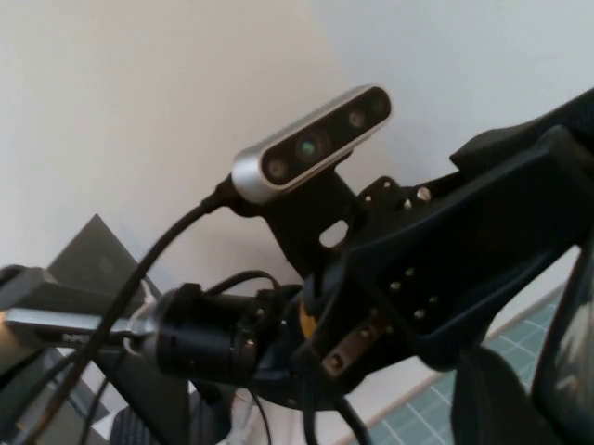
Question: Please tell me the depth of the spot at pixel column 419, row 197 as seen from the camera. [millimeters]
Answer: I'd estimate 225 mm.

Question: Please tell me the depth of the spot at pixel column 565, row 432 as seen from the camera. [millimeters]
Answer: I'd estimate 104 mm.

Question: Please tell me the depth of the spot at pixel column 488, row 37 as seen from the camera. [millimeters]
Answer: I'd estimate 697 mm.

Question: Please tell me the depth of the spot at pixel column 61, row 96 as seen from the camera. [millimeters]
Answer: I'd estimate 701 mm.

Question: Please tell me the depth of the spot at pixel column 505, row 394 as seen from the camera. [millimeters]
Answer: I'd estimate 93 mm.

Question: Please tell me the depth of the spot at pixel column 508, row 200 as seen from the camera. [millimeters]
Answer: I'd estimate 152 mm.

